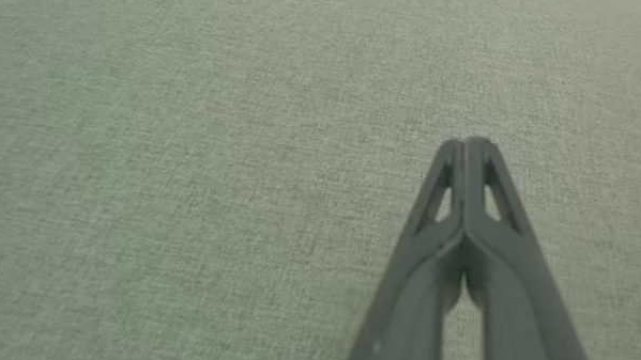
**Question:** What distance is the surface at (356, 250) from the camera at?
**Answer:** 19.2 cm or so.

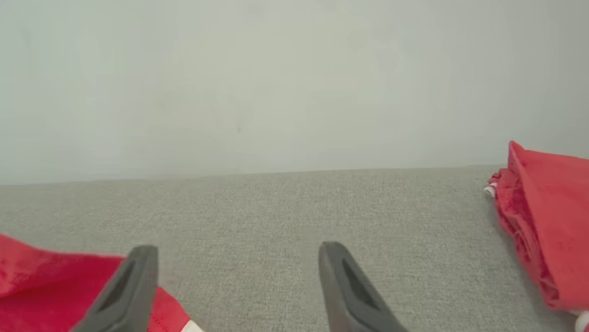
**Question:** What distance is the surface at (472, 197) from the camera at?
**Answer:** 33.1 cm or so.

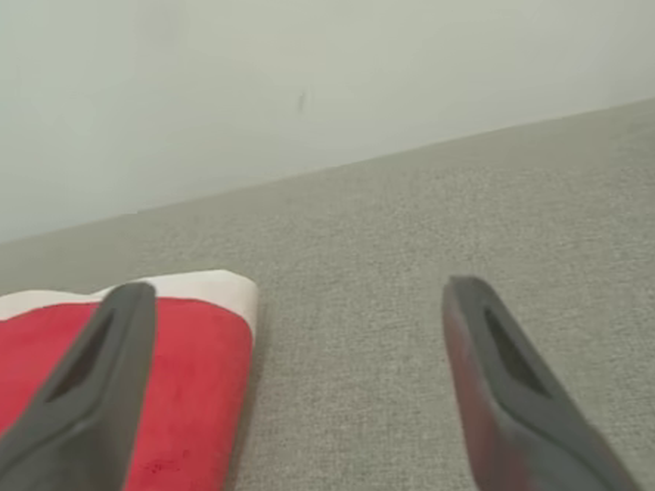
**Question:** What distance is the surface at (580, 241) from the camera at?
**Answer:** 30.4 cm or so.

